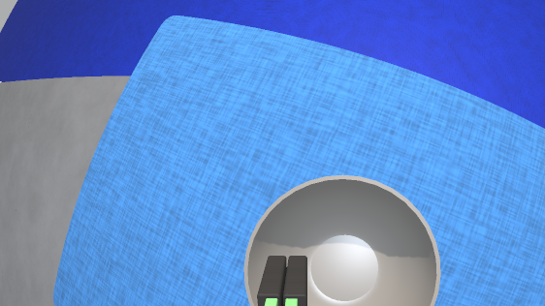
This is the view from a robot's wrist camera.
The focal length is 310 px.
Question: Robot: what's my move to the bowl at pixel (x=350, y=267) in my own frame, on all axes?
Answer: It's 0.044 m to the right, 0.058 m down and 0.110 m forward.

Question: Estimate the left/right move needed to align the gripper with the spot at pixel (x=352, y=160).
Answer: Approximately 0.048 m to the right.

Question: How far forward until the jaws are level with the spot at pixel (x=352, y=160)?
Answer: Roughly 0.148 m ahead of the tips.

